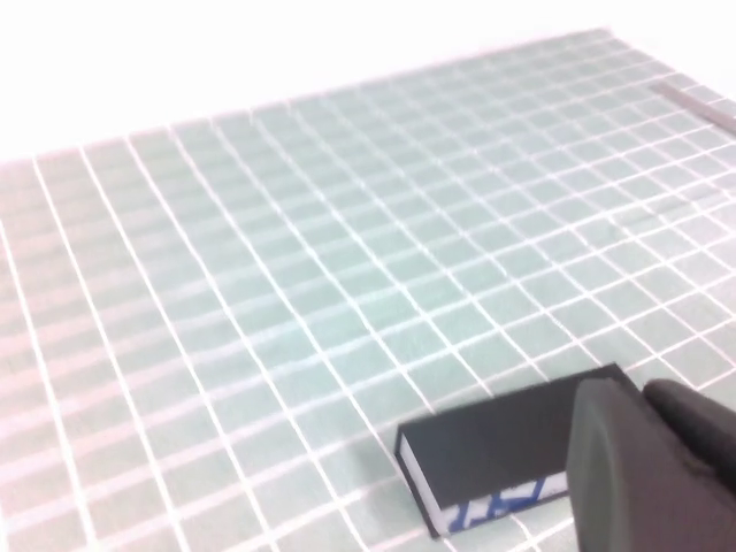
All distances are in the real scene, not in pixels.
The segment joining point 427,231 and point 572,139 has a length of 23.2 centimeters.
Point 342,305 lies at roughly 57.6 centimeters from the camera.
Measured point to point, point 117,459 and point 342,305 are 20.8 centimeters apart.
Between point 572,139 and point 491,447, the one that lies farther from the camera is point 572,139.
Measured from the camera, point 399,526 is 43.4 centimeters away.
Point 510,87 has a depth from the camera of 84.9 centimeters.
